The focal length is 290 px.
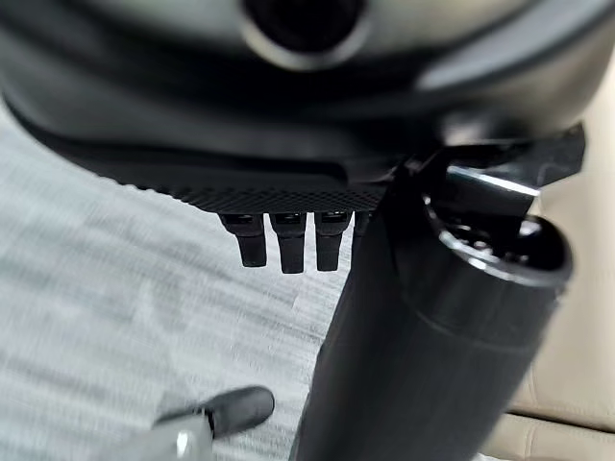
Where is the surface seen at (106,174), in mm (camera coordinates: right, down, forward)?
(-48, -15, 65)

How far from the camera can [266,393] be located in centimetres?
58.8

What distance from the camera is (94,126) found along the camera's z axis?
5.4 cm

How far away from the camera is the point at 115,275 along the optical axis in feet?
1.840

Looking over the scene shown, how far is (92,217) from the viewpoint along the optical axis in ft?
1.872

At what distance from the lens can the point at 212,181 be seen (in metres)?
0.067

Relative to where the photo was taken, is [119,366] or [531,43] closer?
[531,43]

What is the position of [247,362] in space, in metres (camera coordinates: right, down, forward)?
(-0.150, 0.245, 0.590)

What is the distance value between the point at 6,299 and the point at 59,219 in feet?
0.529

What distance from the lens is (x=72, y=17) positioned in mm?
40

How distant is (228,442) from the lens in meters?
0.550

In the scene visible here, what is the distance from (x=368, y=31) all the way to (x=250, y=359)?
2.071ft

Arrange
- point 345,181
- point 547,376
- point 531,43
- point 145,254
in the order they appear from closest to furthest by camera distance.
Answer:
point 531,43 → point 345,181 → point 547,376 → point 145,254

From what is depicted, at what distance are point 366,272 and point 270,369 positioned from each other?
59.1cm

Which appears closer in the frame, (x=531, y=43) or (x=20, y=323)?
(x=531, y=43)

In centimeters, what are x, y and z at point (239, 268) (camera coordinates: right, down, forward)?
(-17.6, 5.7, 62.7)

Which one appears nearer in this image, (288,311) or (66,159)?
(66,159)

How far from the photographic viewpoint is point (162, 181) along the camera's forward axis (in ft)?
0.223

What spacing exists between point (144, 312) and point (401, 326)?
0.618 meters

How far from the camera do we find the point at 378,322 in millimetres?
74

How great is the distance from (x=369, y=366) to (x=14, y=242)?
2.384ft

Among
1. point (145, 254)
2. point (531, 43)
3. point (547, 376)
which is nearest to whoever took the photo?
point (531, 43)

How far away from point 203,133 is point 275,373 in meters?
0.623
